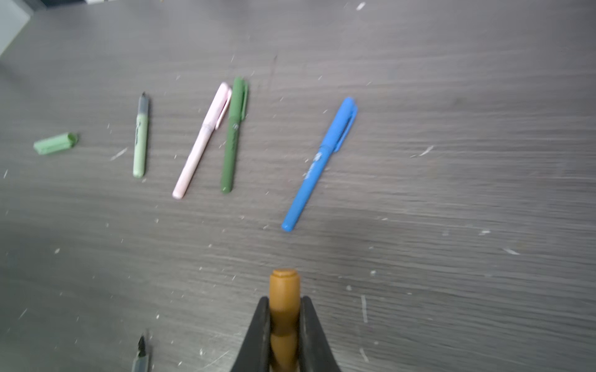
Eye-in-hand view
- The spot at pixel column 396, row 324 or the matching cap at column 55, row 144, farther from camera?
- the matching cap at column 55, row 144
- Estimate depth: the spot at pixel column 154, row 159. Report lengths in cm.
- about 24.7 cm
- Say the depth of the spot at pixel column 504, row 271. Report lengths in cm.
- about 14.5 cm
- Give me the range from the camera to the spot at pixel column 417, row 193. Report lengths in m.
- about 0.175 m
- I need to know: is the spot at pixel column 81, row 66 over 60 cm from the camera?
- nope
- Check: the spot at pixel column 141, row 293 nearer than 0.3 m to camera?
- yep
